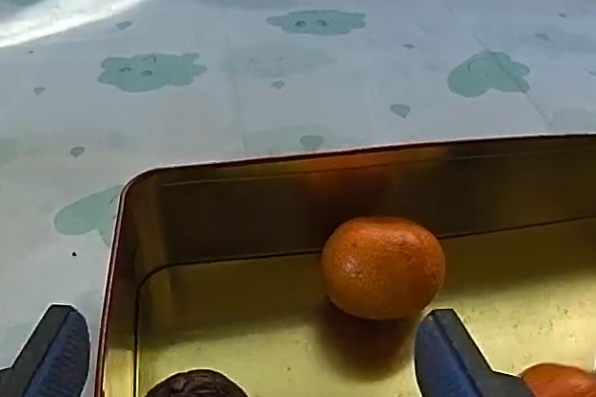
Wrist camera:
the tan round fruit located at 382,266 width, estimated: 41 millimeters
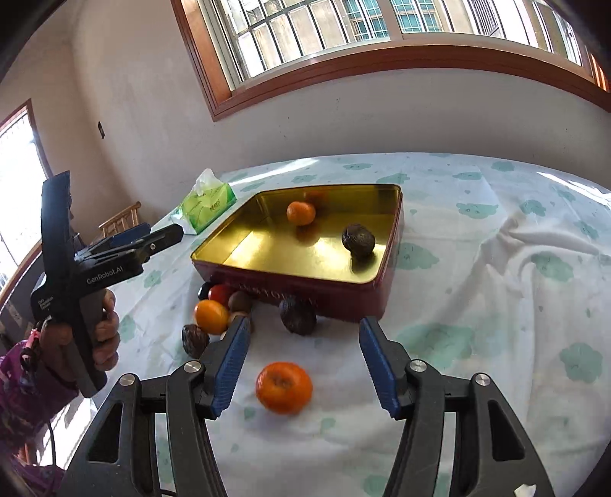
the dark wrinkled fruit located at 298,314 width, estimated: 34 millimeters
